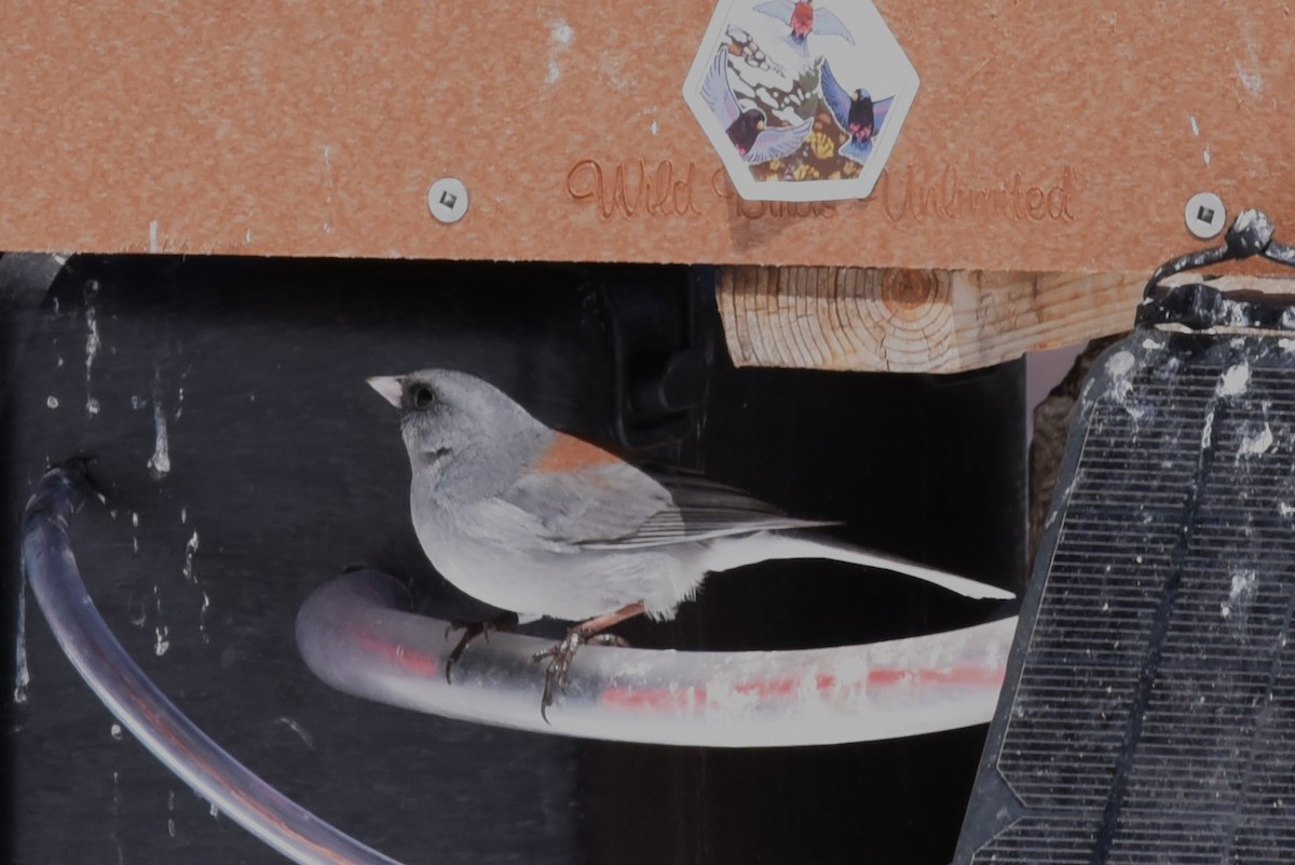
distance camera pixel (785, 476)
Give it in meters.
Around 0.600 m.
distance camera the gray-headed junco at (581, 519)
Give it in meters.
Around 0.570 m.
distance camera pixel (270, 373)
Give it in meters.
Around 0.555 m.
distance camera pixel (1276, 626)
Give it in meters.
Around 0.462 m.
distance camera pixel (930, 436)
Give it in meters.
Around 0.635 m.
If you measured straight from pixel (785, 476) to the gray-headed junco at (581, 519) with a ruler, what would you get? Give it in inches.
Around 2.2 in, point to point.
